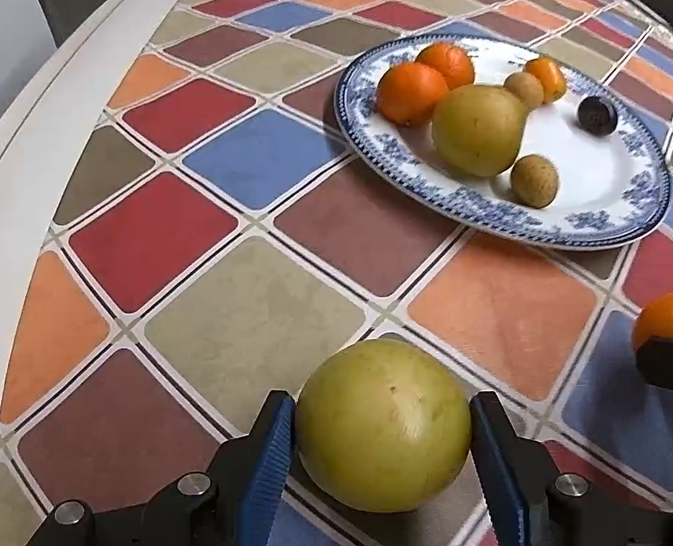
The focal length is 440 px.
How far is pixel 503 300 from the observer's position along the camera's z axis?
0.180 m

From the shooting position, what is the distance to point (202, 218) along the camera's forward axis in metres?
0.205

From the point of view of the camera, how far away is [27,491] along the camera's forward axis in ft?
0.414

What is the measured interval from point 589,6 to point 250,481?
0.685m

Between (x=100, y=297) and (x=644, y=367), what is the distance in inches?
8.93

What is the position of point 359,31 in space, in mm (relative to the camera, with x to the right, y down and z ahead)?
(15, -206, 335)

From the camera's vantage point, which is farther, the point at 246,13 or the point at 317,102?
the point at 246,13

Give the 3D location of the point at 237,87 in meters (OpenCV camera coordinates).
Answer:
(-0.069, -0.126, 0.277)

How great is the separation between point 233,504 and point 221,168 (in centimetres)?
18.7

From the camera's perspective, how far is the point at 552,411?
0.149m

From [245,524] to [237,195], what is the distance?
0.169 metres

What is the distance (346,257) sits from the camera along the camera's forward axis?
0.631ft

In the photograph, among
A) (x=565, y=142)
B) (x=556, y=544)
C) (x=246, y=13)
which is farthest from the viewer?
(x=246, y=13)

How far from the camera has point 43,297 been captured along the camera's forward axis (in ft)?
0.584

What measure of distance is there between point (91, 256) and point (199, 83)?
0.155 meters

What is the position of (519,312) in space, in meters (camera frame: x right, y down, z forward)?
(0.078, 0.016, 0.176)

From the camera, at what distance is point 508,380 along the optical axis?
0.518ft

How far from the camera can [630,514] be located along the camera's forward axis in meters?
0.062

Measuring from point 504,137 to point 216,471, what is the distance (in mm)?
182

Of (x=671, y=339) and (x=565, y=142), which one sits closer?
(x=671, y=339)

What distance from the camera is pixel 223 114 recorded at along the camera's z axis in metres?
0.258

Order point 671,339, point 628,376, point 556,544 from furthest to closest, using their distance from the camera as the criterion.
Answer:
point 628,376 > point 671,339 > point 556,544

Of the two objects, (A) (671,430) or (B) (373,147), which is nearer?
(A) (671,430)
